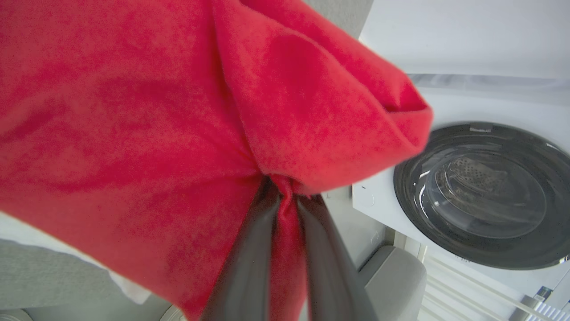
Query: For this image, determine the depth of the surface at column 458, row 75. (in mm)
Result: Relative to the camera, the surface at column 458, row 75 sits at a depth of 649 mm.
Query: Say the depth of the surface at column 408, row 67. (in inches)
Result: Looking through the camera, the surface at column 408, row 67 is about 29 in away.
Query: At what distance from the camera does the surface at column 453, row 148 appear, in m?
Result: The surface at column 453, row 148 appears at a camera distance of 0.59 m.
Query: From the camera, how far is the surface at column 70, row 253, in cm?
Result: The surface at column 70, row 253 appears at a camera distance of 13 cm.
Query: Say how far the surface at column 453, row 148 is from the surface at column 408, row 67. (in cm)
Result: A straight line from the surface at column 453, row 148 to the surface at column 408, row 67 would be 32 cm long.
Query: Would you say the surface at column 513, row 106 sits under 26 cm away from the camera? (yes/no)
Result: no
